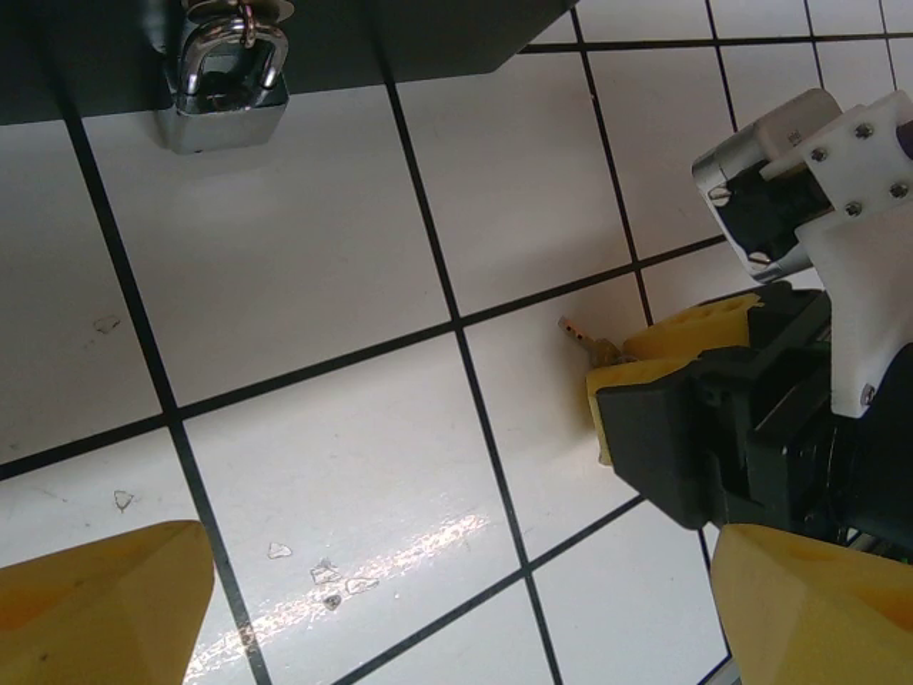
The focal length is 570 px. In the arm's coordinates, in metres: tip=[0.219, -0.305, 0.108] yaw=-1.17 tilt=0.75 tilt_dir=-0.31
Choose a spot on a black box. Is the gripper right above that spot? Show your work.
Black box: pixel (428, 29)
Going straight down, the gripper lands at: (295, 475)
Offset right in the picture ≈ 0.025 m
Offset up in the picture ≈ 0.135 m
Picture right, in the arm's axes = (cos(yaw), sin(yaw)) = (cos(-1.17), sin(-1.17)) = (0.390, -0.921)
Picture up, in the arm's axes = (-sin(yaw), cos(yaw)) = (0.921, 0.390)
Move = offset right × picture right + offset up × picture up = 0.025 × (0.390, -0.921) + 0.135 × (0.921, 0.390) = (0.134, 0.030) m
Goal = tip + move = (0.219, -0.305) + (0.134, 0.030) = (0.353, -0.275) m
Distance to move = √(0.134² + 0.030²) = 0.137 m
Lined up (within 0.02 m)? 0.137 ≥ 0.02, so no
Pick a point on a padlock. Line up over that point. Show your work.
Padlock: pixel (221, 97)
Going straight down, the gripper lands at: (295, 475)
Offset right in the picture ≈ -0.031 m
Offset up in the picture ≈ 0.101 m
Picture right, in the arm's axes = (cos(yaw), sin(yaw)) = (cos(-1.17), sin(-1.17)) = (0.390, -0.921)
Picture up, in the arm's axes = (-sin(yaw), cos(yaw)) = (0.921, 0.390)
Move = offset right × picture right + offset up × picture up = -0.031 × (0.390, -0.921) + 0.101 × (0.921, 0.390) = (0.081, 0.068) m
Goal = tip + move = (0.219, -0.305) + (0.081, 0.068) = (0.300, -0.237) m
Distance to move = √(0.081² + 0.068²) = 0.106 m
Lined up to begin with (within 0.02 m)? 0.106 ≥ 0.02, so no
